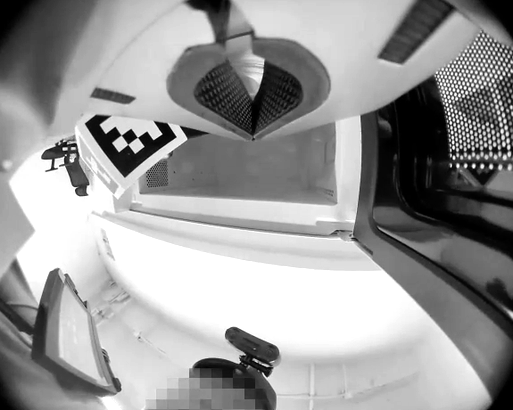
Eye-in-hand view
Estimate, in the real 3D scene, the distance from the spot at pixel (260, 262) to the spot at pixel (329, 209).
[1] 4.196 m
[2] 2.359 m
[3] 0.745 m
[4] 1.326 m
3
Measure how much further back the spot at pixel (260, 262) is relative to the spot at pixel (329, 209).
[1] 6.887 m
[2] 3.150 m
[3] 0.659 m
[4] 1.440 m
3
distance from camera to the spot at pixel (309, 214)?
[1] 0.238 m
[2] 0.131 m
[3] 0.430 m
2
